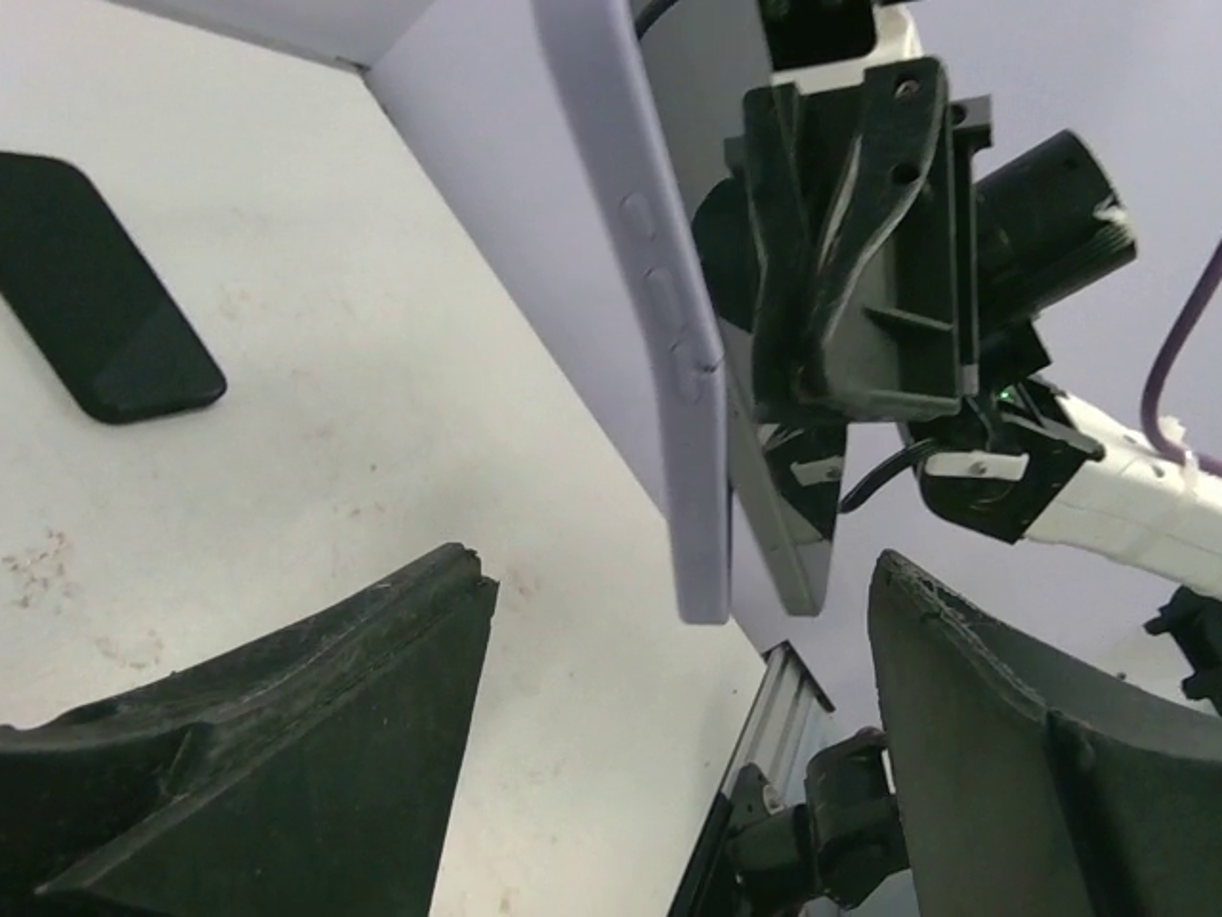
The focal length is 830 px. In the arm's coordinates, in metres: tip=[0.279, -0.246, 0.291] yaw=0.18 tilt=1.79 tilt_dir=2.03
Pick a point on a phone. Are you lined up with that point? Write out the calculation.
Phone: at (21, 201)
Where the gripper would land, going straight down: left of the image
Offset right in the image ~ -0.208 m, ignoring height (the point only appears right of the landing spot because of the viewpoint)
Offset up in the image ~ 0.288 m
Image right, in the arm's axes = (cos(yaw), sin(yaw)) = (cos(0.18), sin(0.18)) = (0.984, 0.179)
Image up, in the arm's axes = (-sin(yaw), cos(yaw)) = (-0.179, 0.984)
Move = offset right * image right + offset up * image up = -0.208 * (0.984, 0.179) + 0.288 * (-0.179, 0.984) = (-0.256, 0.246) m
Goal = tip + move = (0.279, -0.246) + (-0.256, 0.246) = (0.023, 0.000) m
Distance to move = sqrt((-0.256)**2 + 0.246**2) = 0.355 m
Lined up (within 0.02 m)? 0.355 >= 0.02, so no
